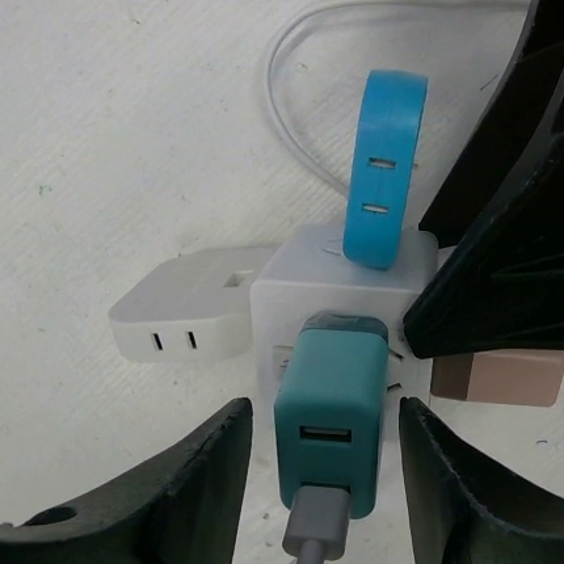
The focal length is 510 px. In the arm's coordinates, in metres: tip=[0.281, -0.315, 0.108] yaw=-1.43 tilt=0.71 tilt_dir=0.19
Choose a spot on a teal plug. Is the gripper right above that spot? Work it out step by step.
Teal plug: pixel (331, 420)
Spot straight below the gripper: (326, 403)
Offset right in the picture ≈ 0.003 m
Offset up in the picture ≈ 0.003 m
Picture right, in the arm's axes = (cos(yaw), sin(yaw)) = (cos(-1.43), sin(-1.43)) = (0.140, -0.990)
Picture up, in the arm's axes = (-sin(yaw), cos(yaw)) = (0.990, 0.140)
Move = offset right × picture right + offset up × picture up = 0.003 × (0.140, -0.990) + 0.003 × (0.990, 0.140) = (0.003, -0.003) m
New position = tip + move = (0.281, -0.315) + (0.003, -0.003) = (0.284, -0.318) m
Length of the move = √(0.003² + (-0.003)²) = 0.004 m
Lined up (within 0.02 m)? 0.004 < 0.02, so yes
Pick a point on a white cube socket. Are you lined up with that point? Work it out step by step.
White cube socket: pixel (320, 282)
Spot straight below the gripper: (326, 403)
Offset right in the picture ≈ -0.003 m
Offset up in the picture ≈ 0.034 m
Picture right, in the arm's axes = (cos(yaw), sin(yaw)) = (cos(-1.43), sin(-1.43)) = (0.140, -0.990)
Picture up, in the arm's axes = (-sin(yaw), cos(yaw)) = (0.990, 0.140)
Move = offset right × picture right + offset up × picture up = -0.003 × (0.140, -0.990) + 0.034 × (0.990, 0.140) = (0.033, 0.008) m
New position = tip + move = (0.281, -0.315) + (0.033, 0.008) = (0.314, -0.307) m
Length of the move = √(0.033² + 0.008²) = 0.034 m
Lined up (within 0.02 m)? 0.034 ≥ 0.02, so no
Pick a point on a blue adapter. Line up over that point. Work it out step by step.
Blue adapter: pixel (383, 163)
Spot straight below the gripper: (326, 403)
Offset right in the picture ≈ 0.016 m
Offset up in the picture ≈ 0.067 m
Picture right, in the arm's axes = (cos(yaw), sin(yaw)) = (cos(-1.43), sin(-1.43)) = (0.140, -0.990)
Picture up, in the arm's axes = (-sin(yaw), cos(yaw)) = (0.990, 0.140)
Move = offset right × picture right + offset up × picture up = 0.016 × (0.140, -0.990) + 0.067 × (0.990, 0.140) = (0.069, -0.006) m
New position = tip + move = (0.281, -0.315) + (0.069, -0.006) = (0.350, -0.321) m
Length of the move = √(0.069² + (-0.006)²) = 0.069 m
Lined up to begin with (within 0.02 m)? 0.069 ≥ 0.02, so no
